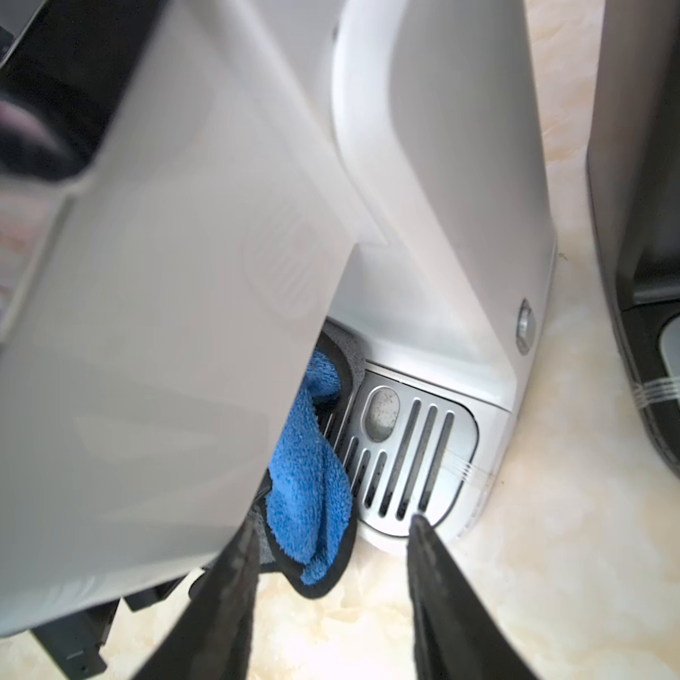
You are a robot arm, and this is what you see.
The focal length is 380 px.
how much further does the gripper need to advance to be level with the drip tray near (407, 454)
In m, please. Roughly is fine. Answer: 0.08 meters.
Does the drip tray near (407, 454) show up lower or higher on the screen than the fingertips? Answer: Higher.
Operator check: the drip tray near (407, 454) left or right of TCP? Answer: Right.
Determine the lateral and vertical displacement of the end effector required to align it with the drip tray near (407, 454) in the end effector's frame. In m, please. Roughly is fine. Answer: Right by 0.04 meters, down by 0.05 meters.
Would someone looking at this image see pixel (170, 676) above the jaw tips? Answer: No.
